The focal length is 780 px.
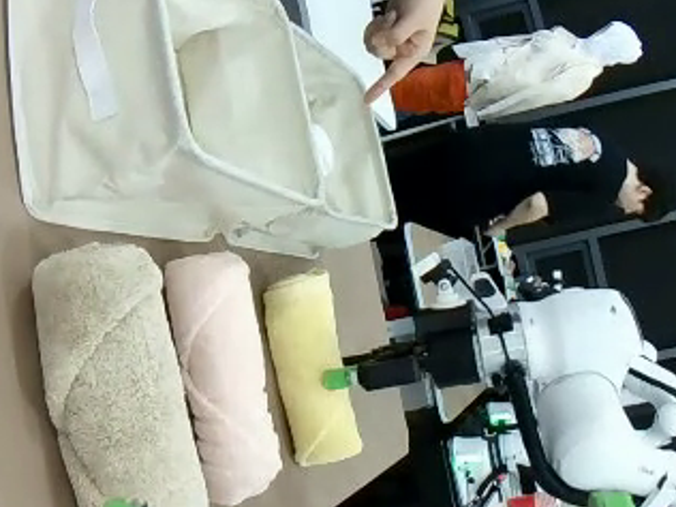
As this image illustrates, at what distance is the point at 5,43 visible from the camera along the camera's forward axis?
528 millimetres

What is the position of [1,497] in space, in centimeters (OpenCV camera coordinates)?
(-20.6, 14.5, 42.7)

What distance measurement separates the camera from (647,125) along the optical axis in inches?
158.60

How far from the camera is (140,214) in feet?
1.986

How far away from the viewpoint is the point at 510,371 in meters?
0.792

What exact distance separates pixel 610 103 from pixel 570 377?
3680 millimetres

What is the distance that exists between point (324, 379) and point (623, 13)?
3.909 m

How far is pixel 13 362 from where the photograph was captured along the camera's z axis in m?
0.473

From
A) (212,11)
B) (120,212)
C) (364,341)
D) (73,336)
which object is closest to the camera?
(73,336)

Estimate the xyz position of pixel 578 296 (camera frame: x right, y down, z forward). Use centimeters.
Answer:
(26.2, 4.5, 81.9)

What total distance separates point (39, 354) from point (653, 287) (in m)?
3.993

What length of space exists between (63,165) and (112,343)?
13.6 centimetres

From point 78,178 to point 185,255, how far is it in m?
0.220

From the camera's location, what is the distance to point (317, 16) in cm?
140.7

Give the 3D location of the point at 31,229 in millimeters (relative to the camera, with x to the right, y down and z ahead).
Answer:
(-216, -18, 520)

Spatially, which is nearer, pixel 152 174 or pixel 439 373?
pixel 152 174

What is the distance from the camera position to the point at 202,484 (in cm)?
51.0

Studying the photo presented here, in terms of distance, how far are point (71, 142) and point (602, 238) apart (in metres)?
3.930

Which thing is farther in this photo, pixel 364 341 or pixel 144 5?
pixel 364 341

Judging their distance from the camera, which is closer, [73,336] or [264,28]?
[73,336]

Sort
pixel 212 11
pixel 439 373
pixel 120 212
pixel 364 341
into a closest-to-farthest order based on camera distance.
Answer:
1. pixel 120 212
2. pixel 212 11
3. pixel 439 373
4. pixel 364 341

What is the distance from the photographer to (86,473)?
0.471 m

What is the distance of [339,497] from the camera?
937 millimetres
